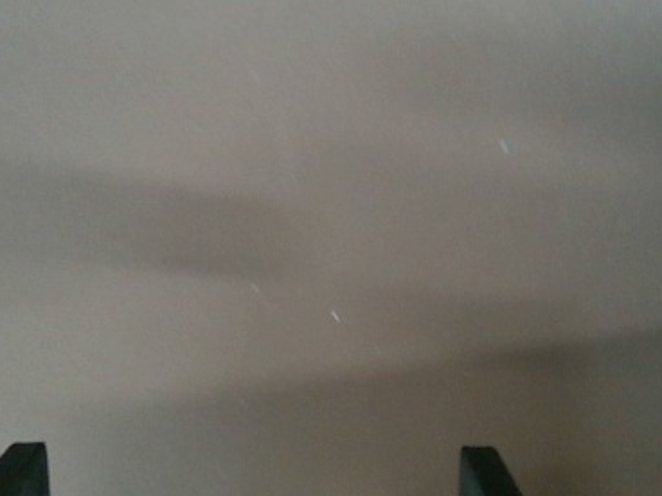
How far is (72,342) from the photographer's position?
29.6cm

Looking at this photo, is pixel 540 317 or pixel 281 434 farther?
pixel 281 434

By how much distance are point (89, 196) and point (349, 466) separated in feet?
0.554

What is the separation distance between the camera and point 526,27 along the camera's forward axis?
248 millimetres

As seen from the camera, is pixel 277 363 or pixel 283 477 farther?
pixel 283 477

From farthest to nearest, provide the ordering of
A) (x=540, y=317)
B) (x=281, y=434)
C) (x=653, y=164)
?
(x=281, y=434) > (x=540, y=317) > (x=653, y=164)

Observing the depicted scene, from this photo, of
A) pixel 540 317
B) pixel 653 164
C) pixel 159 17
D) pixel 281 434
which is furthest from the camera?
pixel 281 434

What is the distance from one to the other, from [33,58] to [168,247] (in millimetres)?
88

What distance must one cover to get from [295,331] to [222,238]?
0.170 feet

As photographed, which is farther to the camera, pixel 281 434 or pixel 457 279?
pixel 281 434

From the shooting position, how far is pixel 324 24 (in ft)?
0.807

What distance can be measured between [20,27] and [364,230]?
149mm

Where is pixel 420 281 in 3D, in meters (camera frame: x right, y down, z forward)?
(0.036, 0.013, 0.288)

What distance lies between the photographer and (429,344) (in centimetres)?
30.0

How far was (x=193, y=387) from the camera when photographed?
1.007 ft

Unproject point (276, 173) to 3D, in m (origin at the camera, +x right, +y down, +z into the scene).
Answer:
(-0.021, -0.029, 0.268)

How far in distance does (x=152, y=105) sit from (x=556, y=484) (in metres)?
0.249

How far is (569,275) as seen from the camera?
28.9 cm

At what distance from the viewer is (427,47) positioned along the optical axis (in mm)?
250

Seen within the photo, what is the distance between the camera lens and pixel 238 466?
0.325 m

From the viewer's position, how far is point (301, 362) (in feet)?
0.993

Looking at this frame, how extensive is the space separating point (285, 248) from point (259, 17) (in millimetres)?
91

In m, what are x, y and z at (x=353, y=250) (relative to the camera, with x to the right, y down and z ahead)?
(0.009, 0.001, 0.282)
